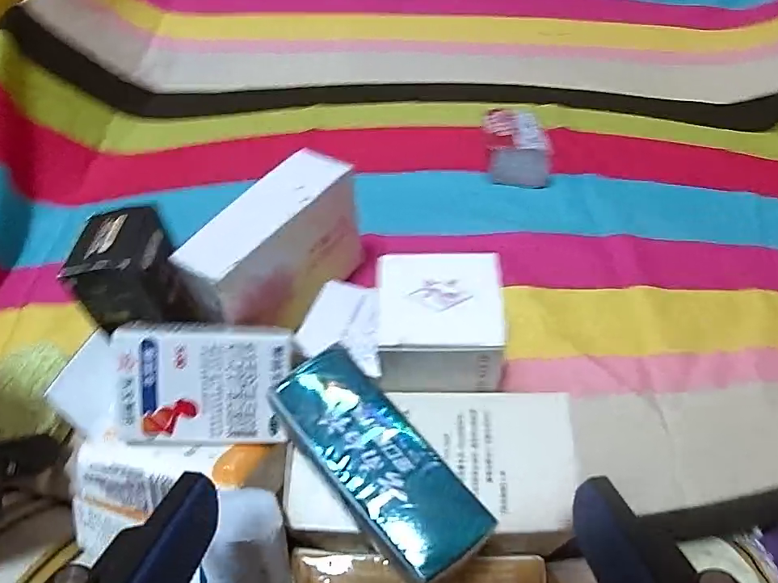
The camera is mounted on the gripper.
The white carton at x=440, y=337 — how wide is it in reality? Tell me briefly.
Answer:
Probably around 1.5 in.
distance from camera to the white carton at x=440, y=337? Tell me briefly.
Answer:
Roughly 5.9 in from the viewpoint.
